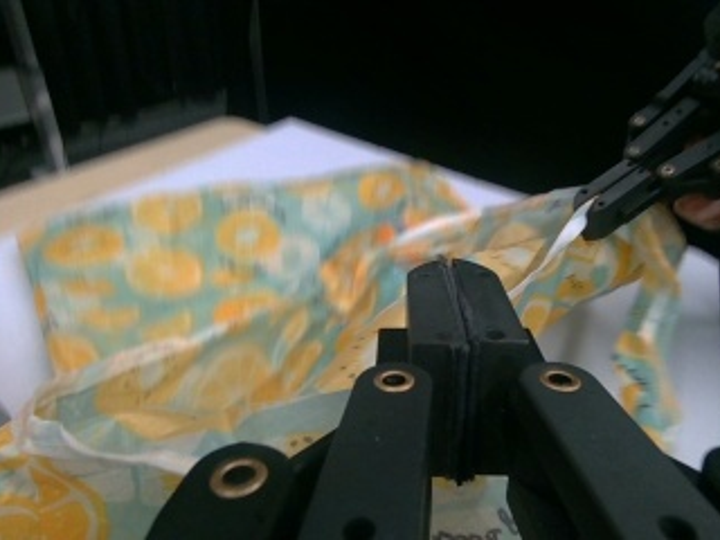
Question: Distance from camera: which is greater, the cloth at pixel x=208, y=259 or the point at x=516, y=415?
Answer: The cloth at pixel x=208, y=259.

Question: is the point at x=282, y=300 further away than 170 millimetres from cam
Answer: Yep.

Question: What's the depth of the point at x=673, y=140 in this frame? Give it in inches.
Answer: 9.2 inches.

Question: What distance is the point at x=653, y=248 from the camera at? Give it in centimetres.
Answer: 24.9 centimetres.

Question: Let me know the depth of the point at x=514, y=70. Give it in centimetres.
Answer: 91.3 centimetres.

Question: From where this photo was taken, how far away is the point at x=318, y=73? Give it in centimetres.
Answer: 128.0 centimetres.

